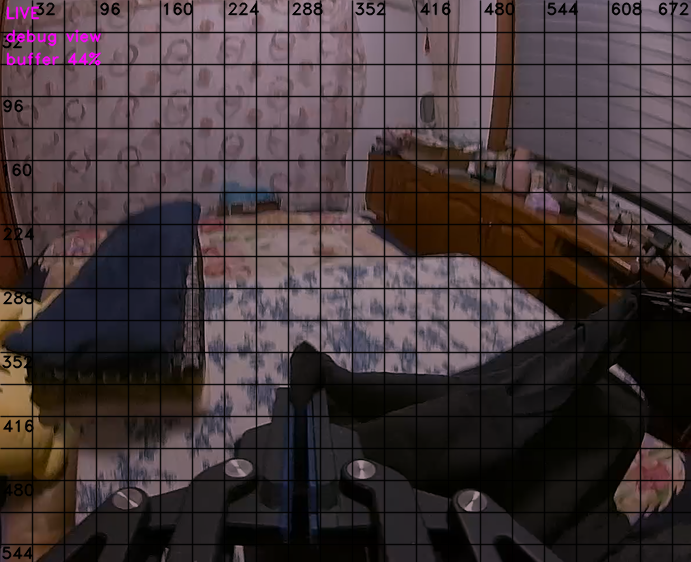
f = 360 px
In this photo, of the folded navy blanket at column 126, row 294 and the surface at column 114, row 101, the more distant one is the surface at column 114, row 101.
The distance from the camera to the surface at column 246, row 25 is five feet.
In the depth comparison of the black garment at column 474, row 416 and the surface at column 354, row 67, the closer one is the black garment at column 474, row 416.
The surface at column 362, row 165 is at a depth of eight feet.
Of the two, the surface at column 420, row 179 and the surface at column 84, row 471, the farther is the surface at column 420, row 179.
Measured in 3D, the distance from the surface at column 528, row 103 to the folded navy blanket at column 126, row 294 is seven feet.
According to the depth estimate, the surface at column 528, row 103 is five feet from the camera.
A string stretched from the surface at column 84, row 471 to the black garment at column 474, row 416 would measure one foot.
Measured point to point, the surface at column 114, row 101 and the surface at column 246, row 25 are three feet apart.
